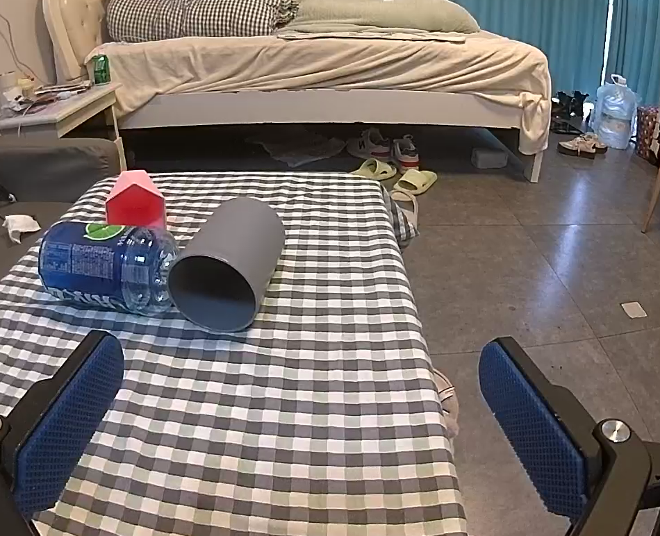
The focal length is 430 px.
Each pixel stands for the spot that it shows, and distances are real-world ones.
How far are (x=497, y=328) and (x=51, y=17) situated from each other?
1942 millimetres

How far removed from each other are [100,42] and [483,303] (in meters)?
1.908

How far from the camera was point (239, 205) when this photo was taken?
1.150ft

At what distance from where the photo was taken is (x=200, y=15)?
152.9cm

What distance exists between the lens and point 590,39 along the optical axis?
2.774 metres

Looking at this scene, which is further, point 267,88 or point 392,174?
point 392,174

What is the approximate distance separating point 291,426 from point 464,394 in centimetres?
73.4

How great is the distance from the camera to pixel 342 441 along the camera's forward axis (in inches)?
9.61

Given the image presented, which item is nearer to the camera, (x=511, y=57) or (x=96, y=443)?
(x=96, y=443)

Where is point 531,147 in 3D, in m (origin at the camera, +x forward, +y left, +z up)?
(1.654, -0.882, 0.494)

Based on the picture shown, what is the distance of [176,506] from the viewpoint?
0.656 ft

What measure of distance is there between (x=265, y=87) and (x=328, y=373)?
4.889ft

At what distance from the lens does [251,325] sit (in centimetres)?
32.6

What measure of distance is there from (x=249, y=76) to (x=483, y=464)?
1.518 metres

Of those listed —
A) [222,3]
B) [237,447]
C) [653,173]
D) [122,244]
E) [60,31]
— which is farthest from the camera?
[653,173]

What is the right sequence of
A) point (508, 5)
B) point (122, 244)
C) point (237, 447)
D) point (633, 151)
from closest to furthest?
point (237, 447) → point (122, 244) → point (633, 151) → point (508, 5)

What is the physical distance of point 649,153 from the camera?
2.143m

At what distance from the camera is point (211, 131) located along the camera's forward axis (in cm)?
206.8

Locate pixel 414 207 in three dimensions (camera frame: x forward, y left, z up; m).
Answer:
(1.544, -0.311, 0.219)

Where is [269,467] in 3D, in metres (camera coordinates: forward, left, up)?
(0.227, 0.033, -0.116)

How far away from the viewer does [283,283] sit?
1.213ft

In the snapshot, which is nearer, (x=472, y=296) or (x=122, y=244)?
(x=122, y=244)

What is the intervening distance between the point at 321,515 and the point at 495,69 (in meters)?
1.728
